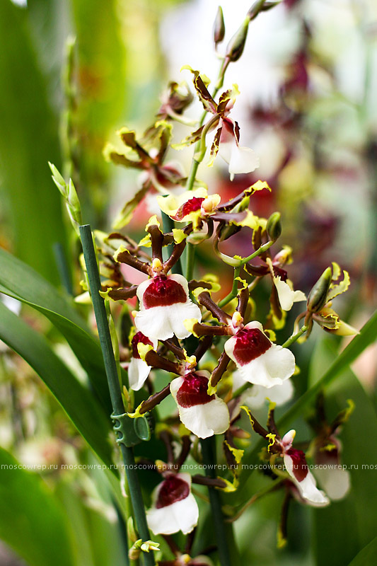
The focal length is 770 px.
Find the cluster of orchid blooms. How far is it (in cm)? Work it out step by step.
Pixel: (214, 320)
Opposite edges: (172, 83), (210, 562)
Size in the image = sqrt((210 - 172)^2 + (562 - 83)^2) = 481 px
True size: about 20.8 cm
Distance = focal length * true size / size in the image = 770 * 20.8 / 481 = 33.3 cm
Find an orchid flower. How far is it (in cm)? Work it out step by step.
Pixel: (301, 472)
Opposite edges: (283, 436), (318, 506)
Size in the image = sqrt((318 - 283)^2 + (506 - 436)^2) = 78 px
True size: about 3.4 cm
Distance = focal length * true size / size in the image = 770 * 3.4 / 78 = 33.6 cm
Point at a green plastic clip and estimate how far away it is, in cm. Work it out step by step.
Pixel: (131, 429)
Opposite edges: (114, 429), (151, 429)
Size in the image = 151 - 114 = 37 px
True size: about 1.6 cm
Distance = focal length * true size / size in the image = 770 * 1.6 / 37 = 33.3 cm
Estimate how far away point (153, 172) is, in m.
0.38
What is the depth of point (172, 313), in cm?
31.7
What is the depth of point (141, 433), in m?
0.33
